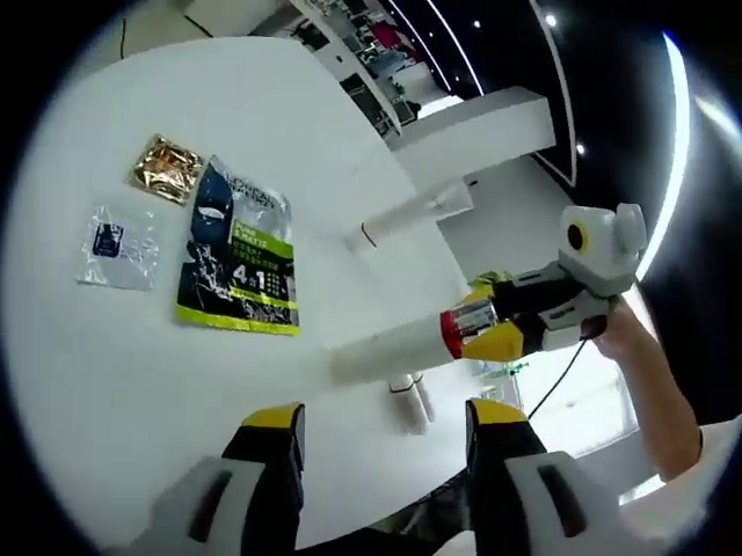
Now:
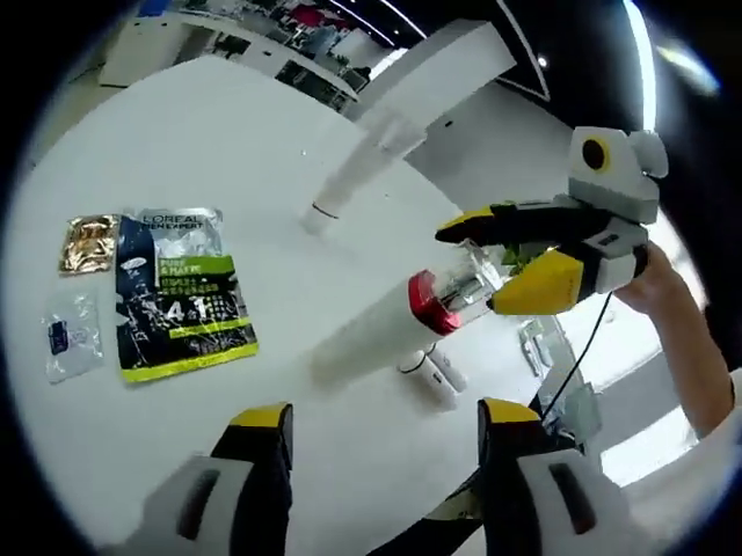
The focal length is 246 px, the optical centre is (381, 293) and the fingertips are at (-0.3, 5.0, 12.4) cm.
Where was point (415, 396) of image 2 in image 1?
[396, 415]
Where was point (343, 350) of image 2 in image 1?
[368, 354]
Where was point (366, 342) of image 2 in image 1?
[397, 351]
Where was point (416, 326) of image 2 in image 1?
[443, 349]
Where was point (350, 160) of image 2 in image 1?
[406, 204]
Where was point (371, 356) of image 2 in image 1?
[385, 366]
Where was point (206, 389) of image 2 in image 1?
[248, 353]
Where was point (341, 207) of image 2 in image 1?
[383, 239]
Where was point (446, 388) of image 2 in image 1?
[423, 414]
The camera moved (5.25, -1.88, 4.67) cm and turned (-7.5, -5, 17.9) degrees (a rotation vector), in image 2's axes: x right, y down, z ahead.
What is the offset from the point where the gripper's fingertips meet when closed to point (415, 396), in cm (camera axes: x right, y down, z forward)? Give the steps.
Same point in image 1: (396, 415)
Lens distortion: too large to triangulate
Depth: about 28.1 cm
Right of the camera: about 4.1 cm
Down from the camera: about 12.6 cm
Offset = (right, down, depth) - fingertips = (4.1, 12.6, 28.1) - (-0.3, 5.0, 12.4) = (4.4, 7.6, 15.7) cm
Between the fingers? no
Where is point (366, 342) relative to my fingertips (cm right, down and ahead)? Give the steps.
Same point in image 1: (397, 351)
Lens distortion: small
With the camera's turn undone = (397, 351) rotated by (7.5, 5, -17.9) degrees = (430, 308)
Disparity in x = 430 - 366 = 64 px
Pixels from centre = 430 - 381 = 49 px
Depth = (focal length * move right - pixels from centre * move ahead) / disparity = (246 * 5.25 - 49 * 4.67) / 64 = (1291.5 - 228.83) / 64 = 1062.67 / 64 = 16.6 cm
Right of the camera = (x - centre x) * depth / focal length = (366 - 381) * 16.6 / 246 = -1.0 cm
Down from the camera = (y - centre y) * depth / focal length = (342 - 293) * 16.6 / 246 = 3.3 cm
Offset = (right, down, depth) - fingertips = (-1.0, 3.3, 16.6) - (-0.3, 5.0, 12.4) = (-0.7, -1.7, 4.2) cm
Between the fingers? no
